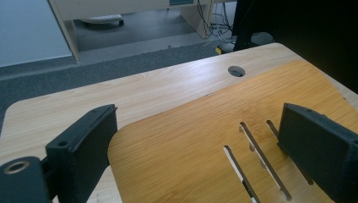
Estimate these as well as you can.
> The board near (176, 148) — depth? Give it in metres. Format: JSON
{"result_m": 0.083}
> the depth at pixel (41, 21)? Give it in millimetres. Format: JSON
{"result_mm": 1160}
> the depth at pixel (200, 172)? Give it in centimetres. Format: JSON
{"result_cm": 8.0}
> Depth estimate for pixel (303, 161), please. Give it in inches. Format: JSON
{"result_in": 2.9}
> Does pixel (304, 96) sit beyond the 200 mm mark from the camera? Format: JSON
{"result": false}
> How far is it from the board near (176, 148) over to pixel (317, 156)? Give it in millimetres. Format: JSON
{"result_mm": 54}
